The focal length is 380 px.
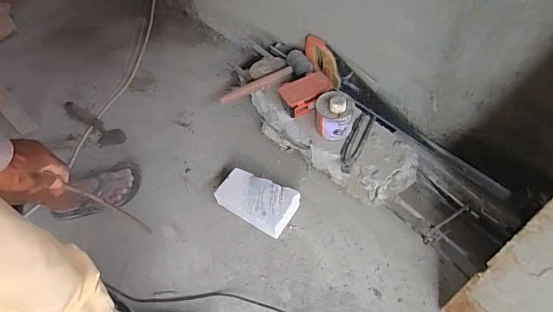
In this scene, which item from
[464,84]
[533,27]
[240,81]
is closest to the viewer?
[533,27]

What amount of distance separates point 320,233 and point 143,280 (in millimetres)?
467

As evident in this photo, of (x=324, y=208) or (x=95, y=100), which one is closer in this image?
(x=324, y=208)

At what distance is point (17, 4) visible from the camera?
1.639 metres

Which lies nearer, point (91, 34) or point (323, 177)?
point (323, 177)

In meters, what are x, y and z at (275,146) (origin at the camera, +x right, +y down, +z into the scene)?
(-0.004, -0.028, 1.175)

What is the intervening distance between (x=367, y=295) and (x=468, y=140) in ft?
1.574

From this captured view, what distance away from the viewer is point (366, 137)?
3.339 ft

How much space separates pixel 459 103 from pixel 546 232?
408 mm

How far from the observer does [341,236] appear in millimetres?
1011

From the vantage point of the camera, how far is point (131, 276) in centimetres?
97.7

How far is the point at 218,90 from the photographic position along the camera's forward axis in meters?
1.331

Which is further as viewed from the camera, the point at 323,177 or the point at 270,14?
the point at 270,14

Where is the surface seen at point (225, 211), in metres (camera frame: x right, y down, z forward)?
(-0.141, 0.153, 1.065)

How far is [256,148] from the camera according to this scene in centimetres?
118.0

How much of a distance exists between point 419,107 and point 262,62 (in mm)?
498

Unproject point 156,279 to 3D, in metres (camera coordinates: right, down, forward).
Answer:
(-0.303, 0.311, 0.972)

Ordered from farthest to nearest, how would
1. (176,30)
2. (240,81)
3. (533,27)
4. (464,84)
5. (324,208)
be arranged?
1. (176,30)
2. (240,81)
3. (324,208)
4. (464,84)
5. (533,27)

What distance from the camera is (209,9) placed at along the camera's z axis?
4.726ft

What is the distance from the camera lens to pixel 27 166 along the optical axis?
0.475 m

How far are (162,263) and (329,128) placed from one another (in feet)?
1.826

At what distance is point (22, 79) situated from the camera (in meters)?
1.378

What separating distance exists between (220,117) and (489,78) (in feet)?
2.538
